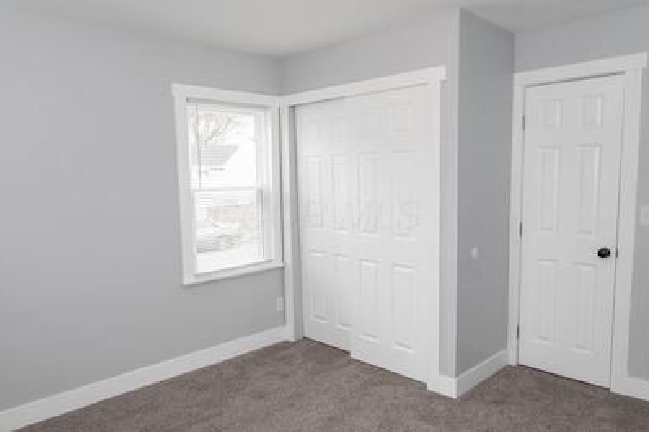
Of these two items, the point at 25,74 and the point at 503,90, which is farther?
the point at 503,90

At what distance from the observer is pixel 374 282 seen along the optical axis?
12.3 feet

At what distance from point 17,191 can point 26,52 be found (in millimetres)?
814

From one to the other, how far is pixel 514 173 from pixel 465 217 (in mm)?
691

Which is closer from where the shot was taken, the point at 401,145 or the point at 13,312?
the point at 13,312

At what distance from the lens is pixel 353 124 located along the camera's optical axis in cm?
368

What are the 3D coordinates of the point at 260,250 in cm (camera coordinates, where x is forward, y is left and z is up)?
(422, 56, -30)

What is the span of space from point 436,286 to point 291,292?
1.49 meters

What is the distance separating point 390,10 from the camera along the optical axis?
2.97m

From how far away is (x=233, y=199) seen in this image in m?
3.97

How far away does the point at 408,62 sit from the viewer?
3.25m

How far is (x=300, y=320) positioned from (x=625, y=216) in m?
2.65

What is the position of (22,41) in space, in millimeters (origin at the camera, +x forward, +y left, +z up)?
(2781, 1760, 1014)

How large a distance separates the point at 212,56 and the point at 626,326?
3461 mm

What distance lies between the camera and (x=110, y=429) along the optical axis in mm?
2869

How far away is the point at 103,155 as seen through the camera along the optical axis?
10.3 ft

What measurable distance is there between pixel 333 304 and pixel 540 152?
1.99 meters

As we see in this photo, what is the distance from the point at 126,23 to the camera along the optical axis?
311 centimetres

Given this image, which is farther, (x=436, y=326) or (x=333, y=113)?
(x=333, y=113)

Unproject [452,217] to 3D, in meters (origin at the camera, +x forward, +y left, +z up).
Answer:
(3.13, -0.82, -0.01)

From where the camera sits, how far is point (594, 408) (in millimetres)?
3043
